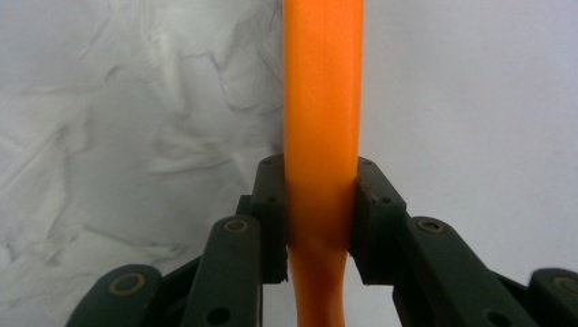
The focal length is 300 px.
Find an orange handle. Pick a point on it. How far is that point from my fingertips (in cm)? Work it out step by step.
Where the fingertips would meet: pixel (311, 186), depth ≈ 11.2 cm
Orange handle: pixel (323, 22), depth ≈ 7.8 cm
Ahead = object depth - fingertip depth = 7.8 - 11.2 = -3.4 cm
Right of the fingertips ≈ 0.1 cm
Down from the fingertips ≈ -4.6 cm
Total distance = √(ahead² + right² + down²) = √((-3.4)² + 0.1² + (-4.6)²) = 5.7 cm
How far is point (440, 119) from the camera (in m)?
0.156
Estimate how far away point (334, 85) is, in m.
0.082
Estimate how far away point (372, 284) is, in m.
0.080
